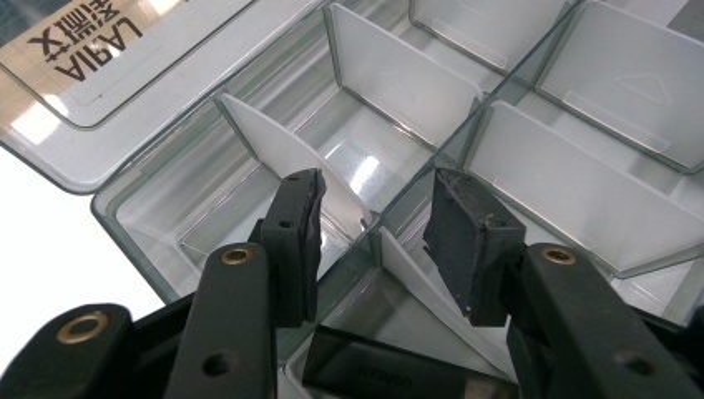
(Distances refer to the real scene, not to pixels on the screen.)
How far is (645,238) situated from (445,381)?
0.067 meters

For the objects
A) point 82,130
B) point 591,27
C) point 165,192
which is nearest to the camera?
point 591,27

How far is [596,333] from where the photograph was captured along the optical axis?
0.144 ft

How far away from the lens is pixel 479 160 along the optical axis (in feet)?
0.414

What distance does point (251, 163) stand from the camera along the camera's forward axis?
0.485 feet

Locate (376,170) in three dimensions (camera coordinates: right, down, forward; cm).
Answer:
(0.9, -1.2, 14.2)

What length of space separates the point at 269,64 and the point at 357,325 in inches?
3.61

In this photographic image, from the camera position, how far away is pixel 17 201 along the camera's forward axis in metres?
0.154

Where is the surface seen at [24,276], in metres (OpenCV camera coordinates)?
(-0.128, 0.030, 0.139)

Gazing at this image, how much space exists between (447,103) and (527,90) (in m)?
0.049

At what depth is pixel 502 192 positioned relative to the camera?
130mm

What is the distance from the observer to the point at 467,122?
3.85 inches

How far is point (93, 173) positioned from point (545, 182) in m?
0.178

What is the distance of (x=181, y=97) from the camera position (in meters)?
0.168

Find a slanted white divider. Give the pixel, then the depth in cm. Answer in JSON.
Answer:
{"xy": [274, 145], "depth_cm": 11.0}

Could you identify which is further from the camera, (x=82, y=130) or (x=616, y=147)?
(x=82, y=130)

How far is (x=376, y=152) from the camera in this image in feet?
0.476

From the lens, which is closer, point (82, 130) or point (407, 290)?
point (407, 290)
